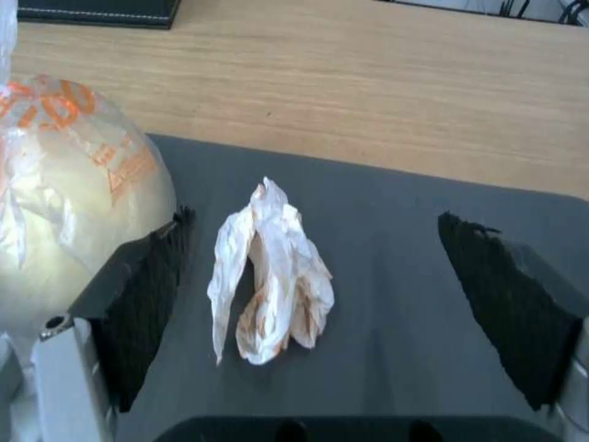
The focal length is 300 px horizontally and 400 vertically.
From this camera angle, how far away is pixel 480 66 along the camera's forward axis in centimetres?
32.6

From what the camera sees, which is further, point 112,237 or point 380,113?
point 380,113

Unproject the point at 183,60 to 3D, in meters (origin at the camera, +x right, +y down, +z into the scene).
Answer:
(-0.104, -0.114, 0.279)

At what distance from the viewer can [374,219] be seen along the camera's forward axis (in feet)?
0.657

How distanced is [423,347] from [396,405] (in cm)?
3.0

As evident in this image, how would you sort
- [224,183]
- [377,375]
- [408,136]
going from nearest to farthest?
[377,375]
[224,183]
[408,136]

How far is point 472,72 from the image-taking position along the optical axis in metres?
0.318

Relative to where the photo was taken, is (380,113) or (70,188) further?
(380,113)

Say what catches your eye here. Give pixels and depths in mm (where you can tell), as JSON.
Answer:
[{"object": "crumpled tissue", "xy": [273, 283], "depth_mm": 134}, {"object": "knotted clear bag", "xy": [67, 202]}]

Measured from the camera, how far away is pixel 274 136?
0.235 meters

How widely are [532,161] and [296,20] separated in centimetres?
25.8

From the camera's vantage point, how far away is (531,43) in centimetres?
37.2

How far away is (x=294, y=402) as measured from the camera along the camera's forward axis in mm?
140

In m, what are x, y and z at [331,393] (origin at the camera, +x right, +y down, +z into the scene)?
(0.018, 0.062, 0.144)

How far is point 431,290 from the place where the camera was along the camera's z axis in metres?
0.176

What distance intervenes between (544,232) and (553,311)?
0.570 feet

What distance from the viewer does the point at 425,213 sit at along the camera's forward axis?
8.13 inches

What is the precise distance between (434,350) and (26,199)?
0.191 m
